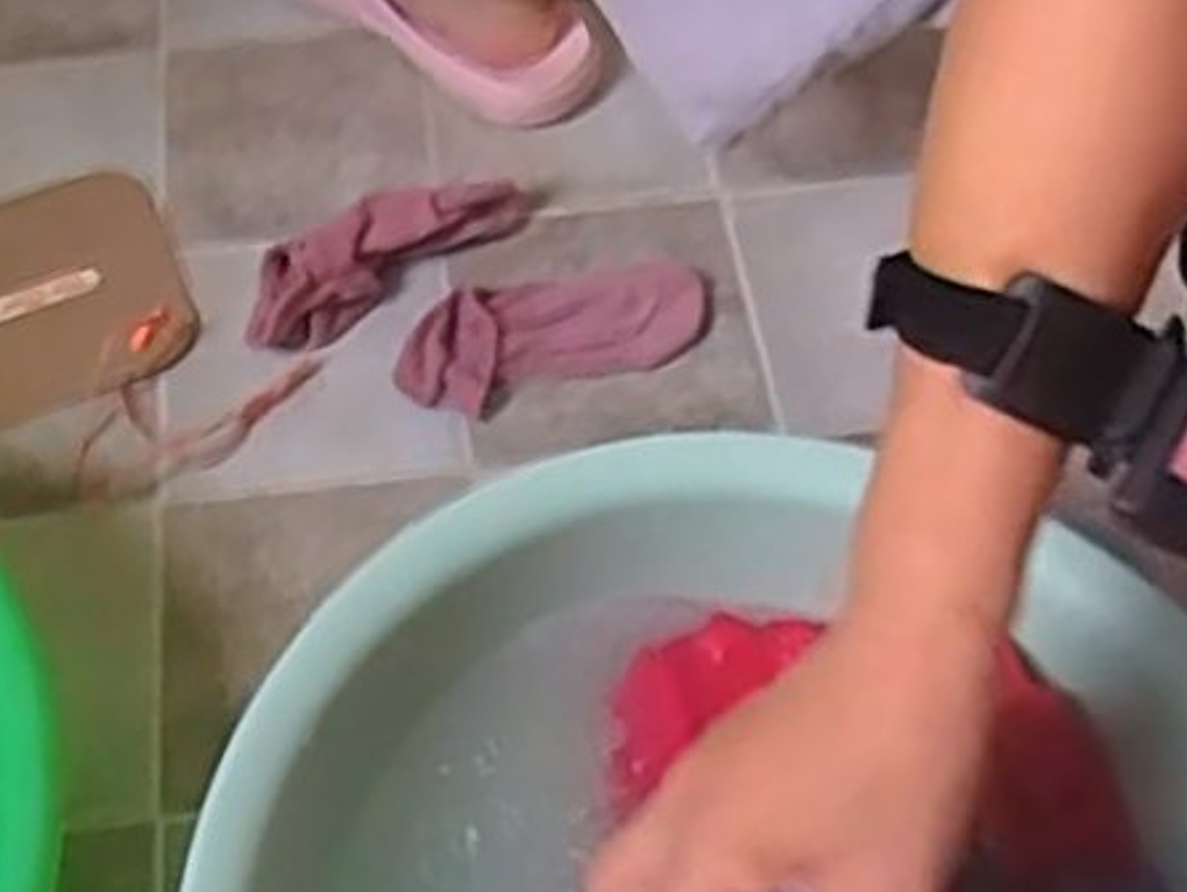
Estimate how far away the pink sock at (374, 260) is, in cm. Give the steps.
Edge pixels: (247, 345), (512, 182)
Physical span ≈ 15.9 cm
Apparent span = √((512 − 247)² + (345 − 182)²) = 311 px
Focal length ≈ 1620 px
Depth = focal length × physical span ÷ apparent span = 1620 × 15.9 ÷ 311 = 82.8 cm
